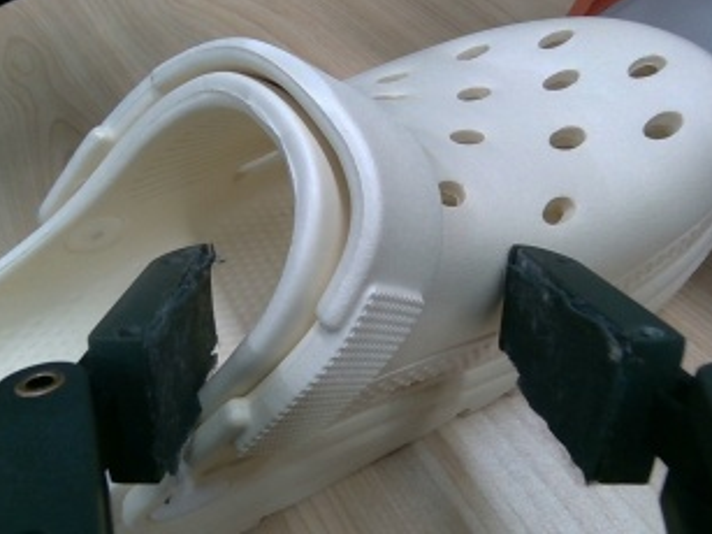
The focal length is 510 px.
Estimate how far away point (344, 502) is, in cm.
14.0
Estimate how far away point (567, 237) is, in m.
0.092
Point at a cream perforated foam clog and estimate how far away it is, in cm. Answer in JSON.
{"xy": [550, 133], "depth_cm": 9.8}
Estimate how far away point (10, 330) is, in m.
0.136
